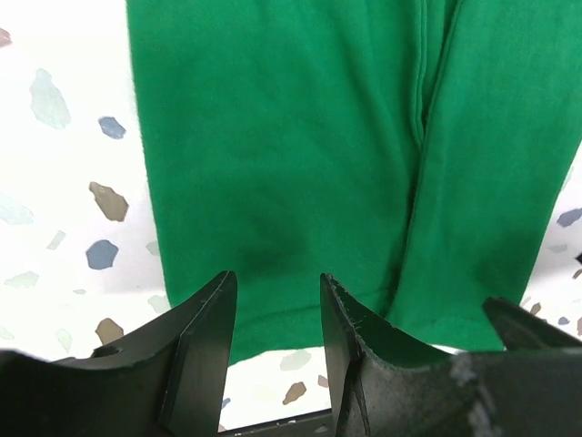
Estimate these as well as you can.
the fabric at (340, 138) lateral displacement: 28mm to the right
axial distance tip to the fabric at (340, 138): 49mm
